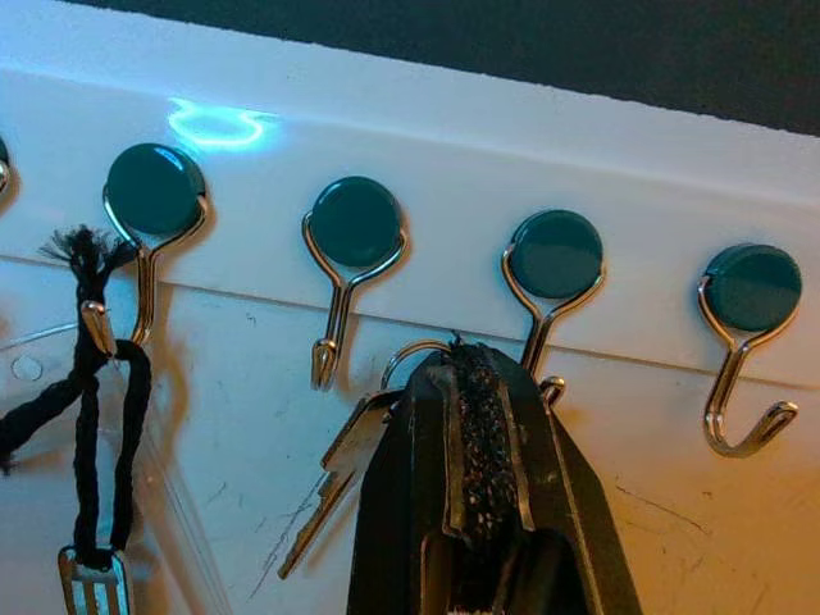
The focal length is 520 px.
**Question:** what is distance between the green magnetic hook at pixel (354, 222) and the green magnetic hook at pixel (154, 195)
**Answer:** 4.1 centimetres

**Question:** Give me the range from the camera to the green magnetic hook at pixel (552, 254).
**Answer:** 10.6 centimetres

